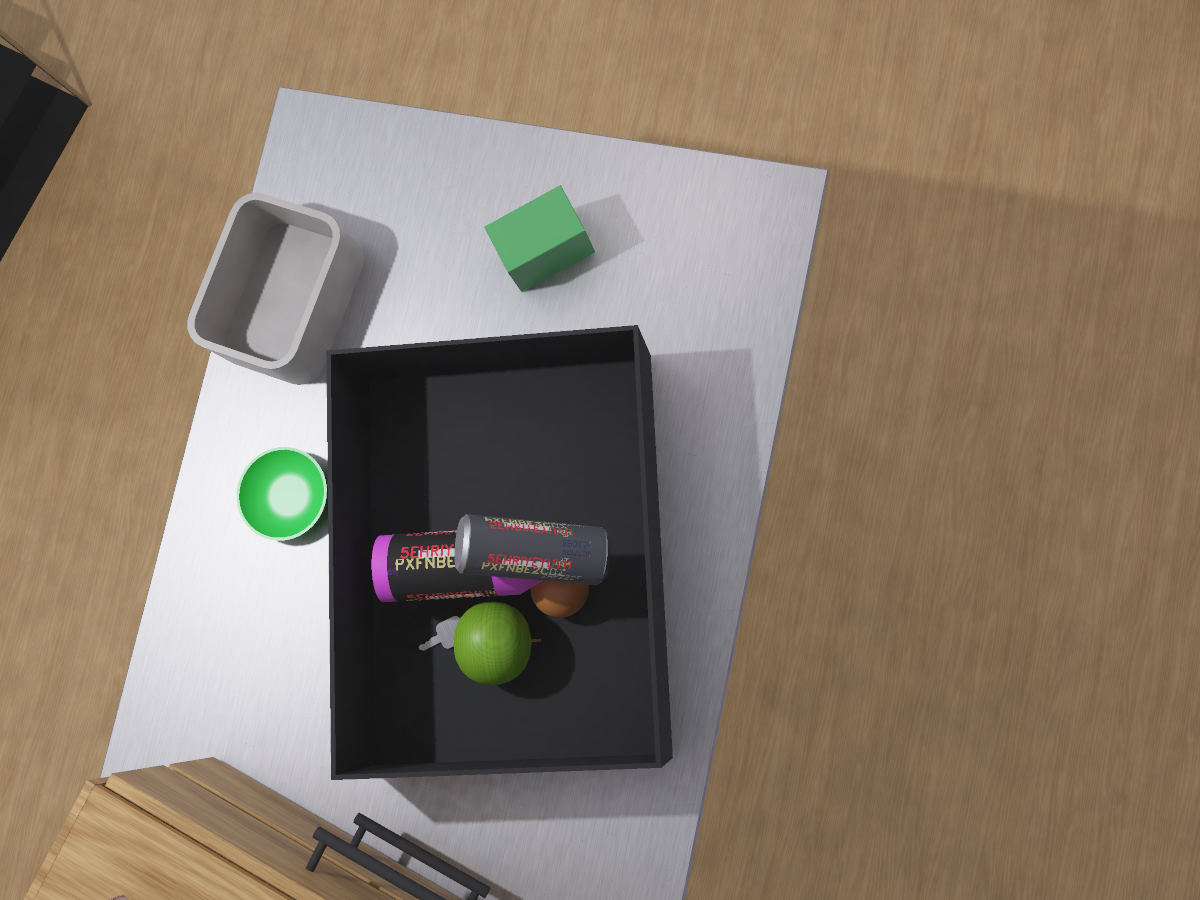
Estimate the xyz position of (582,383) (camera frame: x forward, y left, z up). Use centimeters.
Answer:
(132.4, 1.8, 6.8)

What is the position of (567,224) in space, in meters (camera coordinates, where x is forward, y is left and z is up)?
(1.283, 0.032, 0.223)

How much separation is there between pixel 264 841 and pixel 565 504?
0.422m

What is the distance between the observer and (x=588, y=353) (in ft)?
4.216

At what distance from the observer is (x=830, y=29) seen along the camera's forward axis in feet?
7.465

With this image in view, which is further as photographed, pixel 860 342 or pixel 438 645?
pixel 860 342

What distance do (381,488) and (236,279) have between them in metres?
0.273

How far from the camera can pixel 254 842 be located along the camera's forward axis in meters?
1.118

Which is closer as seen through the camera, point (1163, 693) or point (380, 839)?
point (380, 839)

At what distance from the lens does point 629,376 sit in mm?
1318

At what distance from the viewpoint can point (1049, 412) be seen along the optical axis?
6.946 feet

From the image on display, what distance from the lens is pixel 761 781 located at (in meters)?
2.087

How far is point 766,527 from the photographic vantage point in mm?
2151

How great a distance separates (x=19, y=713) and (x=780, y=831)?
133.1 centimetres

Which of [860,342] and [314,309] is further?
[860,342]

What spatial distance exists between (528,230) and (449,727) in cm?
49.8

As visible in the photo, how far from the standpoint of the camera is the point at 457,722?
4.219ft
